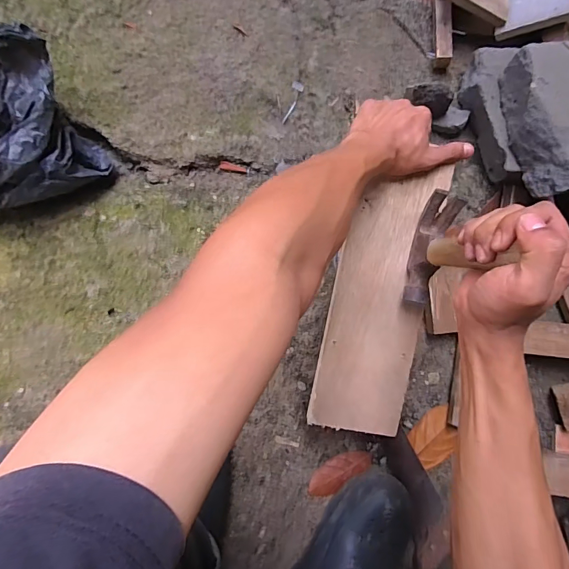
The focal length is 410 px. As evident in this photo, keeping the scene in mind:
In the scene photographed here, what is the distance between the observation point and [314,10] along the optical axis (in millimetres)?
627

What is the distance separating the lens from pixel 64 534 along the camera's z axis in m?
0.131

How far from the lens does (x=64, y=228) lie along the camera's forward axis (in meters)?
0.592

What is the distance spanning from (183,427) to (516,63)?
610mm

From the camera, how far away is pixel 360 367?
487 millimetres

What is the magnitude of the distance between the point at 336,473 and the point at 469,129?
0.580 meters

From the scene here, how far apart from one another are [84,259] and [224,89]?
12.80 inches

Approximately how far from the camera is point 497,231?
0.896ft

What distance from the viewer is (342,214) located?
0.295 meters

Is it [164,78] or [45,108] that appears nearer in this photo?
[45,108]

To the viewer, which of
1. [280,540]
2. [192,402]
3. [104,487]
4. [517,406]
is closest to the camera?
[104,487]

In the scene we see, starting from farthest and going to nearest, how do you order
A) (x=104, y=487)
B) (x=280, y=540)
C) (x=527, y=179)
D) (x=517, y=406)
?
(x=280, y=540) → (x=527, y=179) → (x=517, y=406) → (x=104, y=487)

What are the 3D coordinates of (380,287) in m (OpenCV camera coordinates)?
(0.116, 0.003, 0.479)

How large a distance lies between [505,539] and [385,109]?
0.410 metres

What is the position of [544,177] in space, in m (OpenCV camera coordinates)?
(0.361, -0.148, 0.528)

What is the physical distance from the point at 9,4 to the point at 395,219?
63.2 cm

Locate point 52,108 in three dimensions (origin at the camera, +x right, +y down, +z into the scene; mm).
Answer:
(-281, -216, 512)

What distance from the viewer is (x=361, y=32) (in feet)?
2.070

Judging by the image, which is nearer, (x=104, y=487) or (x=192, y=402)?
(x=104, y=487)

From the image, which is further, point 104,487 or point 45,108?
point 45,108

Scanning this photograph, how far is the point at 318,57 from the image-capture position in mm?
624

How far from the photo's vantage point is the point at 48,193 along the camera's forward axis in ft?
1.803
